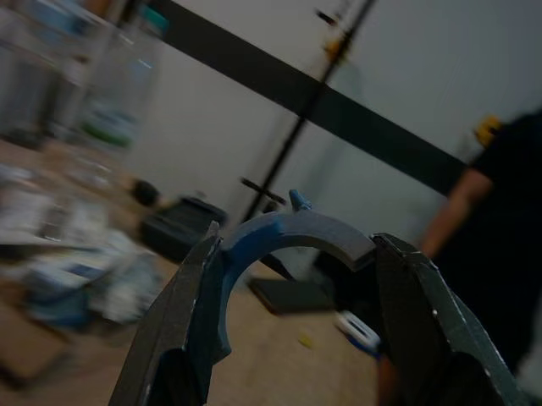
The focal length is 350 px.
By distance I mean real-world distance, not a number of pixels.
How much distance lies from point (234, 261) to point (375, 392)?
377 millimetres

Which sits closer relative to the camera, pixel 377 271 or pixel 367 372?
pixel 377 271

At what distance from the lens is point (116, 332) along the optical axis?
0.297 metres

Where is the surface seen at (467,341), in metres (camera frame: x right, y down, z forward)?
(0.037, 0.027, 0.066)

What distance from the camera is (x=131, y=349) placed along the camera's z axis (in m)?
0.067

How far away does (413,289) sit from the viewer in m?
0.081

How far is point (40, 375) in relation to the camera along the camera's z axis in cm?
22.8

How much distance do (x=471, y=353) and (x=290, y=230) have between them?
5.7 centimetres

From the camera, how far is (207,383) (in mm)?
77

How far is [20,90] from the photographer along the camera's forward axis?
0.413 metres

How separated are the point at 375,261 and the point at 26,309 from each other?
0.913 feet

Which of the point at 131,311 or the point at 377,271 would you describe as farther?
the point at 131,311

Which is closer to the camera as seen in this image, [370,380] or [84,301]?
[84,301]

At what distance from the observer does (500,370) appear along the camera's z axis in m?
0.061

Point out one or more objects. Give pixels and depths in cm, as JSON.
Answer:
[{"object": "blue arch", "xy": [293, 230], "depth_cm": 10.8}]

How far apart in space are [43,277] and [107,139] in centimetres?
24.6

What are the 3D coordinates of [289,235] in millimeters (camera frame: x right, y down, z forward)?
(5, 10, 108)

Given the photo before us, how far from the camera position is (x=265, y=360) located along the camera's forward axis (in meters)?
0.363
